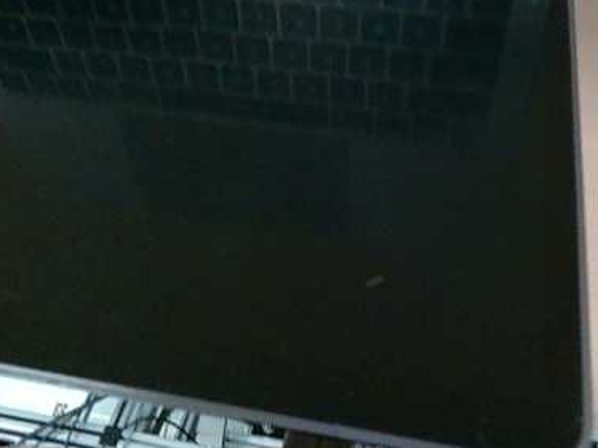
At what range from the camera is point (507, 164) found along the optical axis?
0.166 metres

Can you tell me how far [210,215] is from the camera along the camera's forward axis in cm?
17.5

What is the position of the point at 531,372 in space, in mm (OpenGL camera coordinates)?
(53, -34, -136)

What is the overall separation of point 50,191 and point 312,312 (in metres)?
0.089

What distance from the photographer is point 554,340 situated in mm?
139

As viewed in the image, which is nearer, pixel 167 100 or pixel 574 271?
pixel 574 271

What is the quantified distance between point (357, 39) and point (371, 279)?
0.088 m

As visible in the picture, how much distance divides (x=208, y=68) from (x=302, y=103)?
37mm

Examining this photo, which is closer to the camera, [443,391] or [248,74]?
[443,391]

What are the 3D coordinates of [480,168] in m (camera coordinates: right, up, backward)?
(0.051, 0.015, -0.167)

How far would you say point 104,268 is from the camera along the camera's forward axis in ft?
0.560

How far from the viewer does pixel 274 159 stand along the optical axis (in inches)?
7.15

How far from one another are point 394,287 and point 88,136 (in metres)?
0.107

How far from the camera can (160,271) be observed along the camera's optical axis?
168mm

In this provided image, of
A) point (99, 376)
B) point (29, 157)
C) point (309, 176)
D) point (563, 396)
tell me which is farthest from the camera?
point (29, 157)

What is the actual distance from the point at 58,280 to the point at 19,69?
88 mm

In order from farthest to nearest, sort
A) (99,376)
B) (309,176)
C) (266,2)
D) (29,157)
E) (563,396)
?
(266,2)
(29,157)
(309,176)
(99,376)
(563,396)

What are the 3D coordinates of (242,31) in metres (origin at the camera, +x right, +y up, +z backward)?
(-0.019, 0.066, -0.212)

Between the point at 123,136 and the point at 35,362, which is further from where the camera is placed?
the point at 123,136

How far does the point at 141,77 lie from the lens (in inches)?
8.18

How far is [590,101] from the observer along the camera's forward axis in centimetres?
29.1

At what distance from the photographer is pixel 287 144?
0.184 m

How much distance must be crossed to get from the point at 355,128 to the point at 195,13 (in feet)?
0.262
